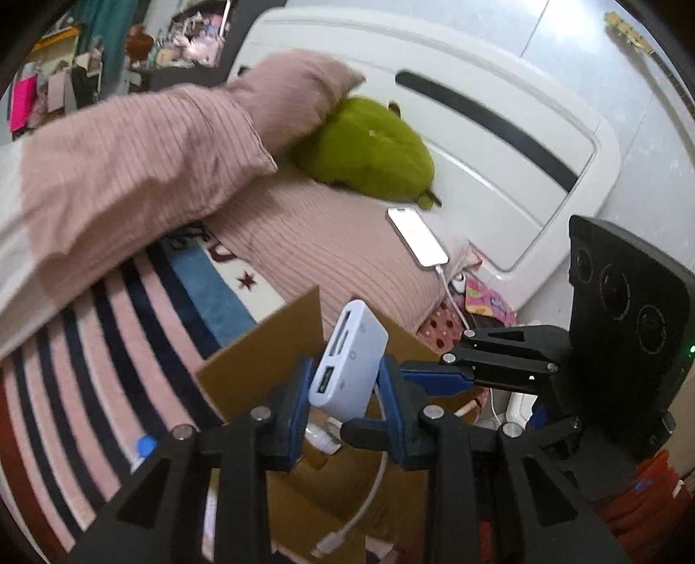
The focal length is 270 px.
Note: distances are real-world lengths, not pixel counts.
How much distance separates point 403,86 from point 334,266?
56.0cm

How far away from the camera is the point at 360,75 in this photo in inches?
18.26

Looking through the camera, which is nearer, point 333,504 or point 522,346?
point 522,346

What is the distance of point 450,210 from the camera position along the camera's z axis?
23.98 inches

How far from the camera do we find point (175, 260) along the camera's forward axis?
1.313 ft

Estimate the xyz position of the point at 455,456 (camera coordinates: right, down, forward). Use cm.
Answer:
(2.7, 4.1, 5.3)

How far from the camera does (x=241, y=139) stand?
333 mm

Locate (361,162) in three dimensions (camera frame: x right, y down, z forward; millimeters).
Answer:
(31, -267, 497)

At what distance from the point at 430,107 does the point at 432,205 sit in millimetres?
274

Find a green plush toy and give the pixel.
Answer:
(369, 148)

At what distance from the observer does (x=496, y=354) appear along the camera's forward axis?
0.133m

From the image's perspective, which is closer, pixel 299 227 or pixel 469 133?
pixel 299 227

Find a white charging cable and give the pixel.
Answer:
(444, 280)

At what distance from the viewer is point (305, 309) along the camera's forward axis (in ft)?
0.754

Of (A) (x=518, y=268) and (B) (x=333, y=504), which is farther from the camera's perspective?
(A) (x=518, y=268)

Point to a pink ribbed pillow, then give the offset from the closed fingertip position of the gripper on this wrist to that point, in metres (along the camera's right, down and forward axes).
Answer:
[278, 93], offset (-0.117, -0.382, 0.227)

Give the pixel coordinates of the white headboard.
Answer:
(499,129)

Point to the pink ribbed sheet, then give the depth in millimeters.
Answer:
(330, 256), 410 millimeters

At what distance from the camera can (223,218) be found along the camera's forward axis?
449 millimetres

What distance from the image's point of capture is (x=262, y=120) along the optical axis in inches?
14.48

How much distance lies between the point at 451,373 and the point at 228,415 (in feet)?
0.567

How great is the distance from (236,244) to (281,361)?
0.979 ft

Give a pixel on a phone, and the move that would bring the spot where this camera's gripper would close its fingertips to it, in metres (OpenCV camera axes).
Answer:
(417, 236), offset (0.132, -0.140, 0.343)
